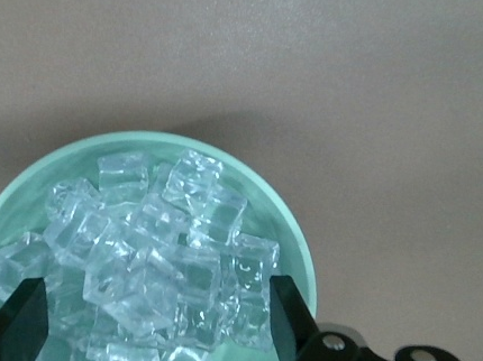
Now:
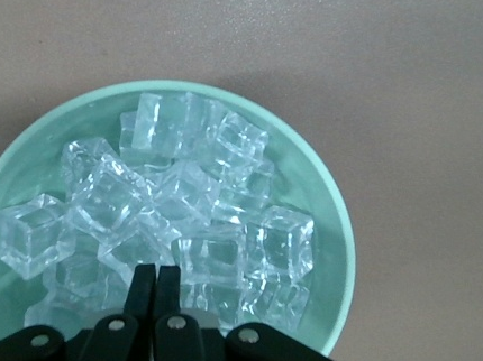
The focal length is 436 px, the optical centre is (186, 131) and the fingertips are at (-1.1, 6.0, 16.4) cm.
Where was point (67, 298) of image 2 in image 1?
[58, 326]
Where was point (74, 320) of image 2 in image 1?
[65, 346]
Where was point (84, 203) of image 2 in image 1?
[66, 240]
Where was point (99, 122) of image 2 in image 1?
[81, 165]
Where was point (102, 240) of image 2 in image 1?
[85, 270]
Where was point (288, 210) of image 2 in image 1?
[256, 238]
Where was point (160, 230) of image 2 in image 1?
[132, 262]
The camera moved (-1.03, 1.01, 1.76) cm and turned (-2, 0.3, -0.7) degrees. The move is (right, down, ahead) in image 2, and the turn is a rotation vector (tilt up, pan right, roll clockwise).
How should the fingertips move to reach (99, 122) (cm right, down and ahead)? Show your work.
Match in image 1: (81, 165)
Lens distortion: small
With the camera's turn undone = (81, 165) rotated by (2, -0.3, 0.7) degrees = (78, 148)
Shift in y = 148 - 122 = 26 px
Pixels from centre = 148 - 131 = 17 px
Depth = (focal length * move down - pixels from centre * move ahead) / shift = (436 * 1.01 - 17 * 1.76) / 26 = (440.36 - 29.92) / 26 = 410.44 / 26 = 15.8 cm
Right of the camera = (x - centre x) * depth / focal length = (99 - 186) * 15.8 / 436 = -3.2 cm
Down from the camera = (y - centre y) * depth / focal length = (122 - 131) * 15.8 / 436 = -0.3 cm
From the fingertips = (right, down, depth) - fingertips = (-3.2, -0.3, 15.8) - (-1.1, 6.0, 16.4) = (-2.1, -6.3, -0.6) cm
Between the fingers? no
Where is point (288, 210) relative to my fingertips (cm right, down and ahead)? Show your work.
Match in image 1: (256, 238)
Lens distortion: small
With the camera's turn undone = (256, 238) rotated by (2, -0.3, 0.7) degrees = (252, 223)
Shift in x = 252 - 288 = -36 px
Pixels from centre = 252 - 186 = 66 px
Depth = (focal length * move right - pixels from centre * move ahead) / shift = (436 * (-1.03) - 66 * 1.76) / (-36) = (-449.08 - 116.16) / (-36) = -565.24 / (-36) = 15.7 cm
Right of the camera = (x - centre x) * depth / focal length = (288 - 186) * 15.7 / 436 = 3.7 cm
Down from the camera = (y - centre y) * depth / focal length = (210 - 131) * 15.7 / 436 = 2.8 cm
From the fingertips = (right, down, depth) - fingertips = (3.7, 2.8, 15.7) - (-1.1, 6.0, 16.4) = (4.8, -3.2, -0.7) cm
Between the fingers? no
